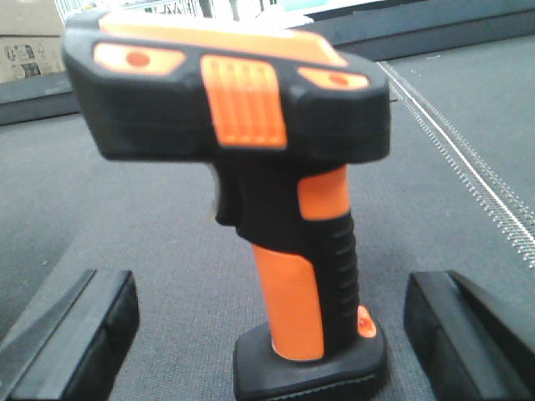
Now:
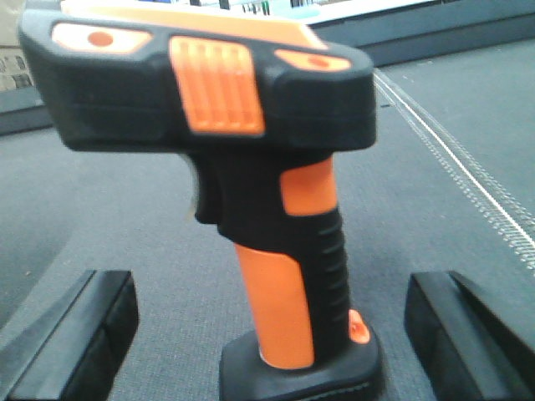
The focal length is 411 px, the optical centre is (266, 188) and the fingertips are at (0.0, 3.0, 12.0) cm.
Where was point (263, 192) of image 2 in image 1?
[281, 198]
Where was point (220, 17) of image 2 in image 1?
[246, 35]
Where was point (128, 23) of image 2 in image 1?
[162, 43]
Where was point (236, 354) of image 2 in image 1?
[250, 346]
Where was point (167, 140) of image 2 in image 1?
[197, 153]
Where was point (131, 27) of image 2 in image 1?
[166, 47]
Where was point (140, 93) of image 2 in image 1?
[174, 110]
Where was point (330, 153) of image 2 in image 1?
[345, 162]
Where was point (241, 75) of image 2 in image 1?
[267, 93]
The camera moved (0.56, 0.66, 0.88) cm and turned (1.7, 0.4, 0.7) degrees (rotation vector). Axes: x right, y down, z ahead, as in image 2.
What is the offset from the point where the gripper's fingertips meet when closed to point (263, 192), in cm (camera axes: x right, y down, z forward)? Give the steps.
In image 1: (281, 198)
Lens distortion: small
With the camera's turn undone = (281, 198) rotated by (-1.7, -0.4, -0.7) degrees = (278, 210)
Disparity in y = 210 - 192 = 18 px
Pixels from centre = 210 - 188 = 22 px
Depth = (focal length * move down - pixels from centre * move ahead) / disparity = (411 * 0.66 - 22 * 0.88) / 18 = (271.26 - 19.36) / 18 = 251.9 / 18 = 14.0 cm
Right of the camera = (x - centre x) * depth / focal length = (263 - 266) * 14.0 / 411 = -0.1 cm
Down from the camera = (y - centre y) * depth / focal length = (192 - 188) * 14.0 / 411 = 0.1 cm
From the fingertips = (right, down, depth) - fingertips = (-0.1, 0.1, 14.0) - (0.0, 3.0, 12.0) = (-0.1, -2.9, 2.0) cm
Would closing now pinch that exact spot? no
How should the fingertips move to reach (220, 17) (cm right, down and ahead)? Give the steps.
In image 1: (246, 35)
Lens distortion: small
With the camera's turn undone = (246, 35) rotated by (-1.7, -0.4, -0.7) degrees = (242, 49)
Disparity in y = 49 - 17 = 32 px
Pixels from centre = 49 - 188 = -139 px
Depth = (focal length * move down - pixels from centre * move ahead) / disparity = (411 * 0.66 - (-139) * 0.88) / 32 = (271.26 - (-122.32)) / 32 = 393.58 / 32 = 12.3 cm
Right of the camera = (x - centre x) * depth / focal length = (220 - 266) * 12.3 / 411 = -1.4 cm
Down from the camera = (y - centre y) * depth / focal length = (17 - 188) * 12.3 / 411 = -5.1 cm
From the fingertips = (right, down, depth) - fingertips = (-1.4, -5.1, 12.3) - (0.0, 3.0, 12.0) = (-1.4, -8.1, 0.3) cm
Would closing now pinch that exact spot? no
